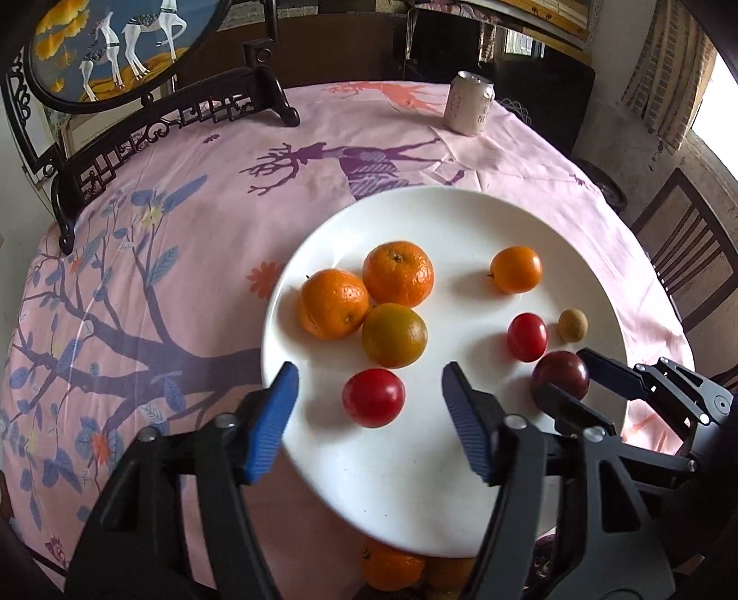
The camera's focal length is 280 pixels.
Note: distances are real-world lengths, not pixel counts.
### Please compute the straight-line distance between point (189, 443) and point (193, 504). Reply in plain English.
The vector from point (189, 443) to point (193, 504) has a length of 10.8cm.

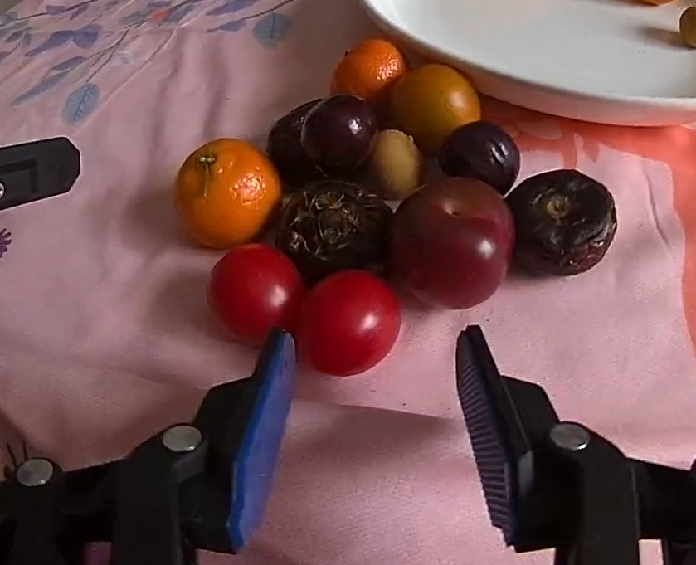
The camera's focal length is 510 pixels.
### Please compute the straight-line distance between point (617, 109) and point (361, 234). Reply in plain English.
The vector from point (617, 109) to point (361, 234) has a length of 10.9cm.

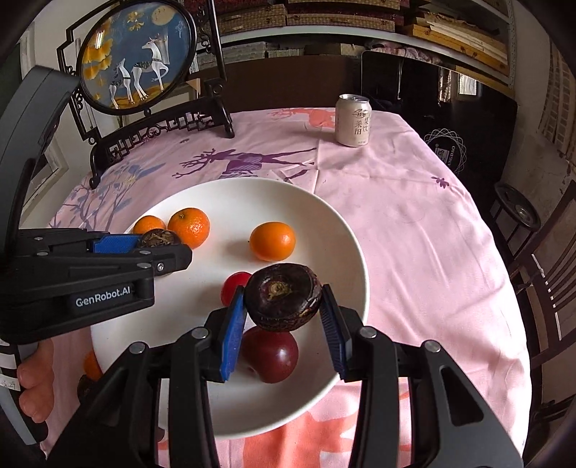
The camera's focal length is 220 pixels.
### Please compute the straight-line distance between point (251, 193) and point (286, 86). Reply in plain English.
The vector from point (251, 193) to point (286, 86) has a length of 94.7cm.

